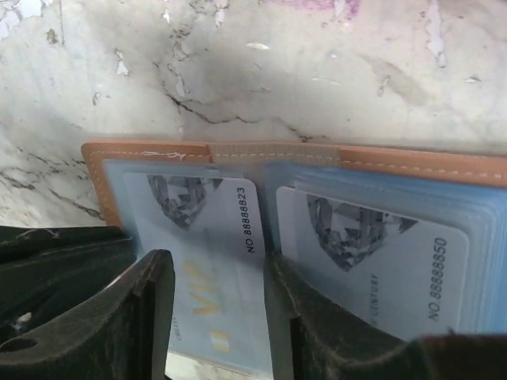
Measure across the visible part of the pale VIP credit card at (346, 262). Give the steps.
Physical size ~ 5.4 cm
Edges: (281, 246), (462, 291)
Size in pixels = sqrt((462 - 281)**2 + (291 - 246)**2) = 187 px
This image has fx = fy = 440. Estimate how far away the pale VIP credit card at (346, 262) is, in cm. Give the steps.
Distance from the camera = focal length * physical size / size in pixels = 440 * 5.4 / 187 = 12.7 cm
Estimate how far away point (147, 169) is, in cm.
15.9
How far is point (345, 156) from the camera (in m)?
0.12
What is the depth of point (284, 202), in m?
0.14
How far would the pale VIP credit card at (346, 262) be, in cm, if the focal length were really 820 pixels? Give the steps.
Distance from the camera = focal length * physical size / size in pixels = 820 * 5.4 / 187 = 23.7 cm
